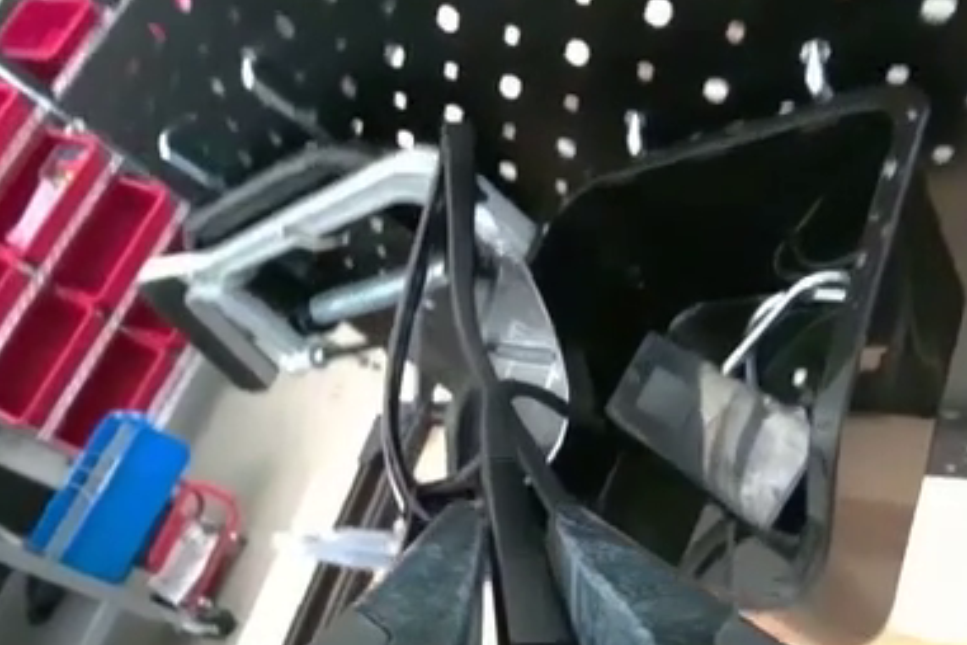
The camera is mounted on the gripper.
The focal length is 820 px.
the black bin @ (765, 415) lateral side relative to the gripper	right
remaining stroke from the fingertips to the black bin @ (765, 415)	8 cm
